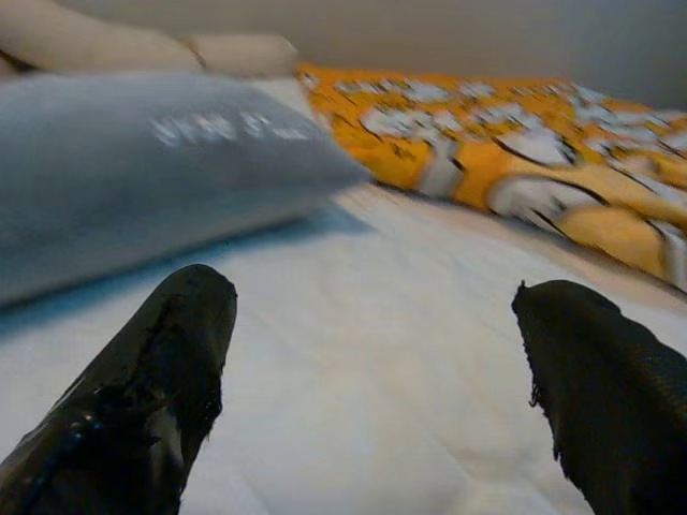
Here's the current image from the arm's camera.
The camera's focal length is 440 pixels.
Where along the depth axis is point <354, 175>, counting from the camera? Reply in plain English. About 415 millimetres from the camera.
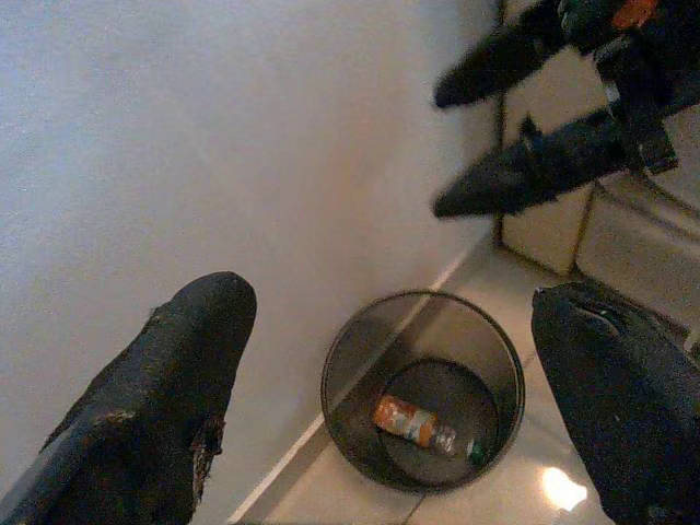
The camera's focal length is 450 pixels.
Where along the depth axis is point <79, 177>, counting from the camera? Reply in plain English. About 289 millimetres from the camera.
